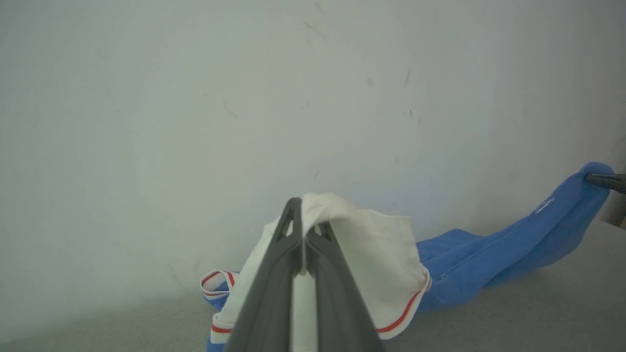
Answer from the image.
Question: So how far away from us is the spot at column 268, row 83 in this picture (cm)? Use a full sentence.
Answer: The spot at column 268, row 83 is at a depth of 29.7 centimeters.

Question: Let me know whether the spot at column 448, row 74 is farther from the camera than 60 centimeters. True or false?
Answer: False

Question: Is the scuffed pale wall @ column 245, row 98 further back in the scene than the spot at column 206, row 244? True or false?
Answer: False

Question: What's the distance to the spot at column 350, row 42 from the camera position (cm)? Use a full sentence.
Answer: The distance between the lens and the spot at column 350, row 42 is 30.1 centimeters.

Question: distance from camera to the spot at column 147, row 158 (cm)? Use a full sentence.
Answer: The camera sees the spot at column 147, row 158 at a depth of 30.0 centimeters.

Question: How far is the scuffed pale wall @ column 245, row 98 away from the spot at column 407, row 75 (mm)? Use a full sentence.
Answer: As the crow flies, the scuffed pale wall @ column 245, row 98 to the spot at column 407, row 75 is 223 millimeters.

